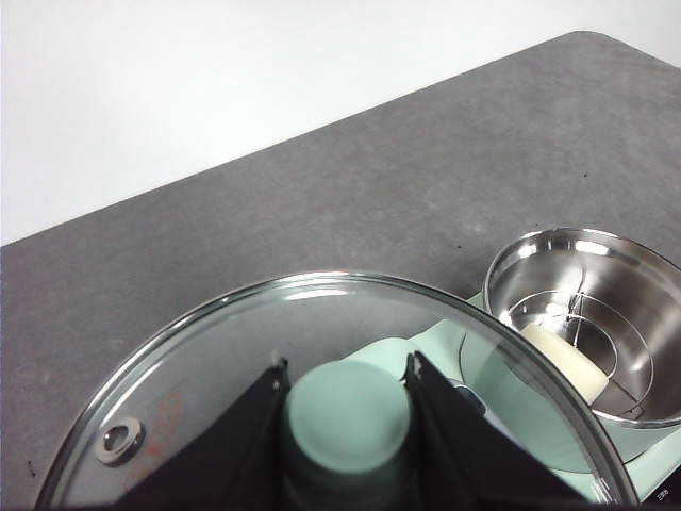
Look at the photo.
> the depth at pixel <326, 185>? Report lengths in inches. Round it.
It's about 25 in away.
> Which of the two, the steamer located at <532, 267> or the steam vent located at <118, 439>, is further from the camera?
The more distant is the steamer.
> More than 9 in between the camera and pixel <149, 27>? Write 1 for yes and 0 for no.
1
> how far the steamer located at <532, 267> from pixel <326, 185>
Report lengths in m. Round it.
I'd say 0.32 m.
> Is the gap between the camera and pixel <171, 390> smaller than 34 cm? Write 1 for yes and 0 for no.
1
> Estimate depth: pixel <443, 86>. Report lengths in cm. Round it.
Pixel <443, 86> sits about 78 cm away.
